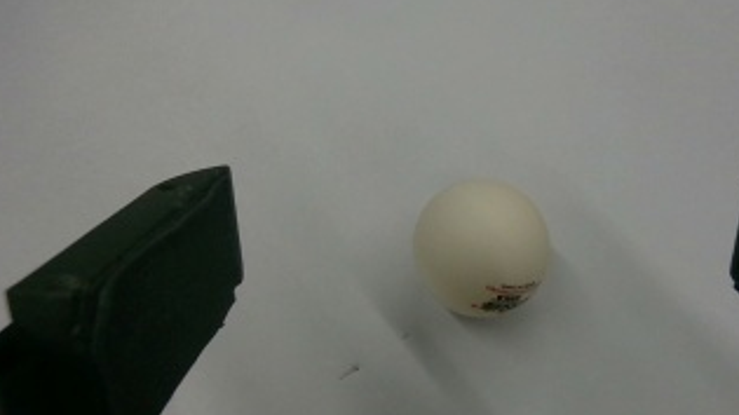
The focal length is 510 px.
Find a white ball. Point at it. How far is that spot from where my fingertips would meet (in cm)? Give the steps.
Where the fingertips would meet: at (482, 183), depth ≈ 11.2 cm
White ball: at (482, 242), depth ≈ 13.5 cm
Ahead = object depth - fingertip depth = 13.5 - 11.2 = 2.3 cm
Right of the fingertips ≈ 0.2 cm
Down from the fingertips ≈ 1.7 cm
Distance = √(ahead² + right² + down²) = √(2.3² + 0.2² + 1.7²) = 2.9 cm
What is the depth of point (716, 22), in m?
0.258
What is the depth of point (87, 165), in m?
0.173
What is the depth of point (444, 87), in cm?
21.1
